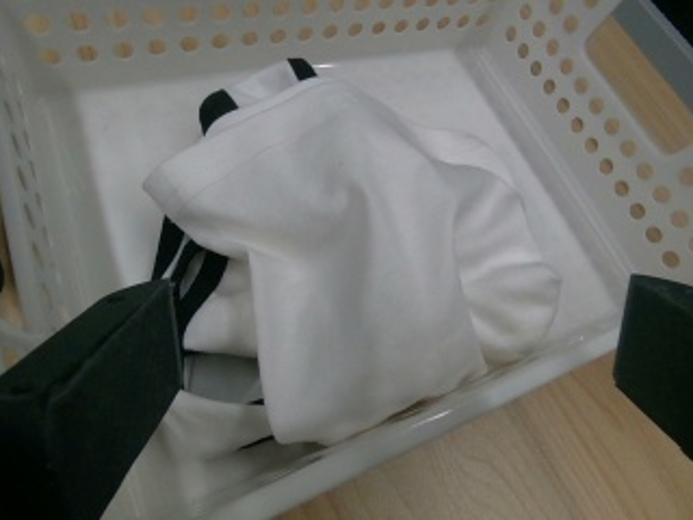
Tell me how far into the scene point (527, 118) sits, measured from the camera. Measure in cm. 29
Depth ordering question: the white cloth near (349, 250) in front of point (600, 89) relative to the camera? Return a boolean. True
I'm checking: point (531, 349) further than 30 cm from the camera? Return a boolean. False
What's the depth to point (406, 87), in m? 0.28
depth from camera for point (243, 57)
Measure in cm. 25
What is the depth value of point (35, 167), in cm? 18
